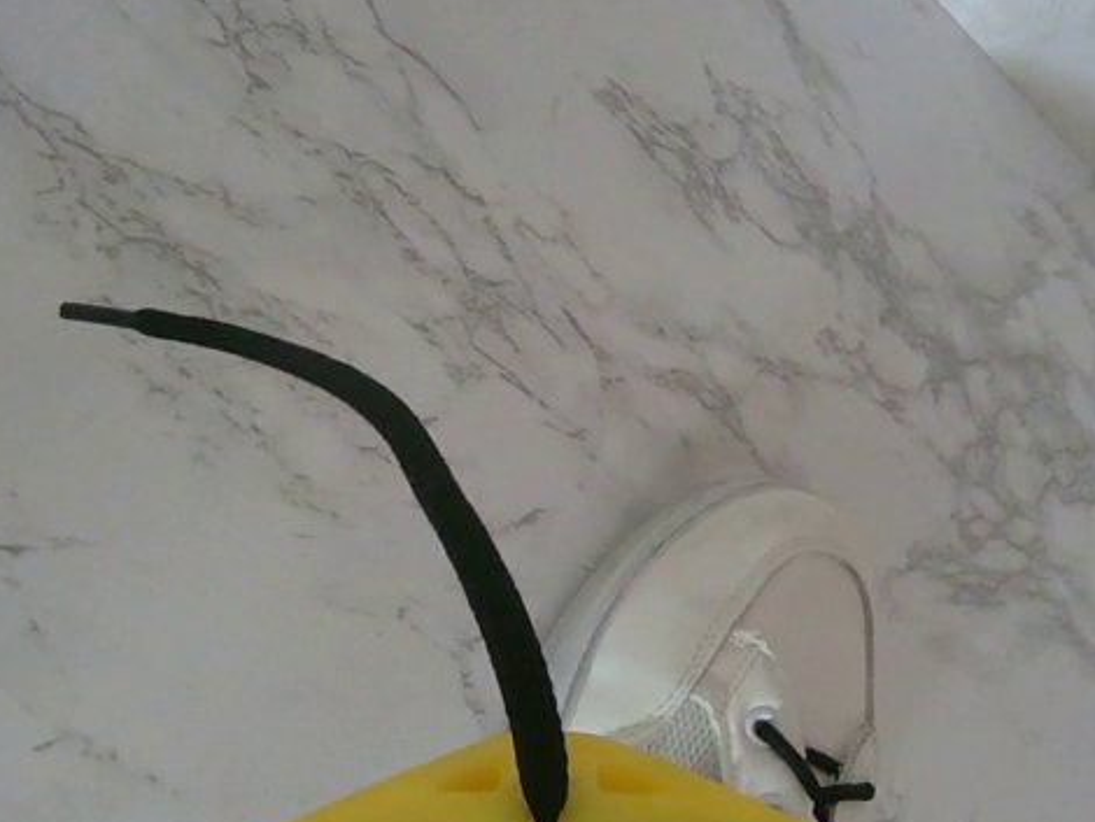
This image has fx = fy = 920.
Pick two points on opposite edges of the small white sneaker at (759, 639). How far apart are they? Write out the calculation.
True span ≈ 8.1 cm
Endpoints: (593, 574), (873, 684)
Span in the image = √((873 - 593)² + (684 - 574)²) = 301 px
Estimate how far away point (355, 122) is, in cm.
23.5
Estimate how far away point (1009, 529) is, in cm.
38.4
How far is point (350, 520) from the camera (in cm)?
21.9
